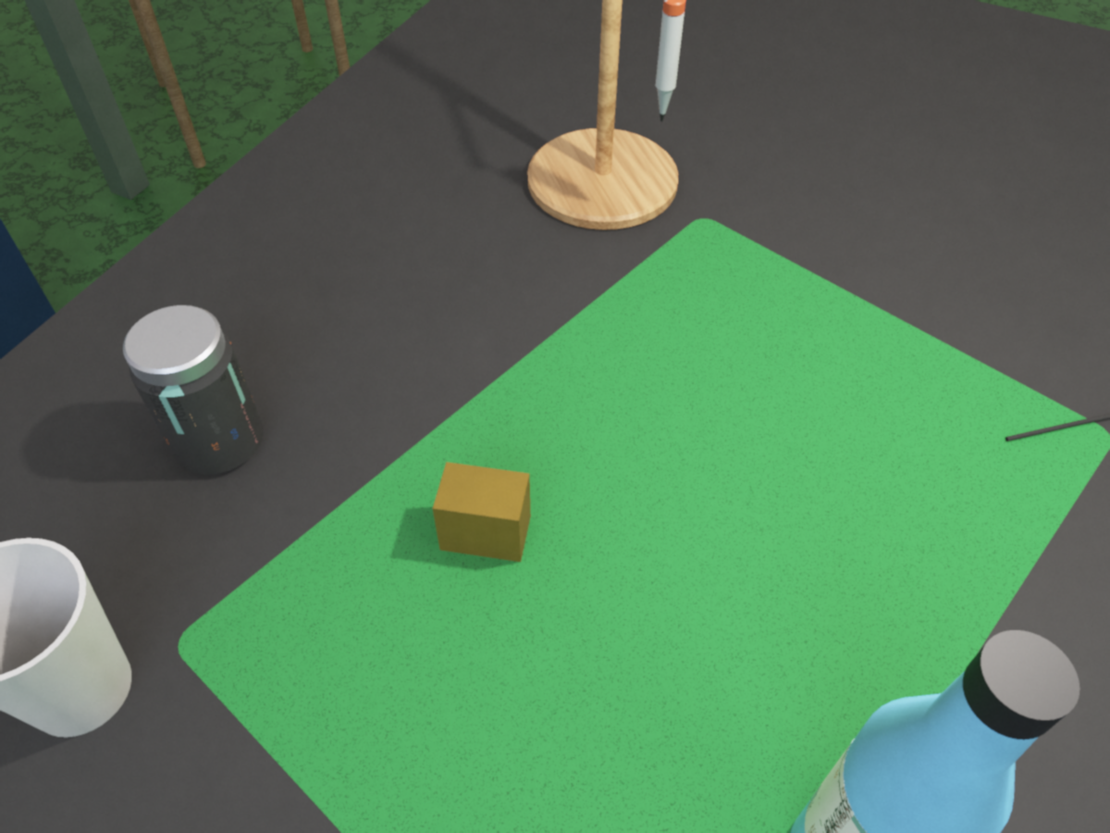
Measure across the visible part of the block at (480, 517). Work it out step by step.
Actual span ≈ 5.7 cm
Opposite edges: (475, 554), (488, 467)
Apparent span = √((488 − 475)² + (554 − 467)²) = 88 px
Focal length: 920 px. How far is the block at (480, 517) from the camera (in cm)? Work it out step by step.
Distance = focal length × actual span / apparent span = 920 × 5.7 / 88 = 59.6 cm
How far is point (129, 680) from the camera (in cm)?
52.9
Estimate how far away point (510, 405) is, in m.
0.661
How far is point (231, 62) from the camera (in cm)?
244.8
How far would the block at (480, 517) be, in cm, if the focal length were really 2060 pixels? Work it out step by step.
Distance = focal length × actual span / apparent span = 2060 × 5.7 / 88 = 133.4 cm
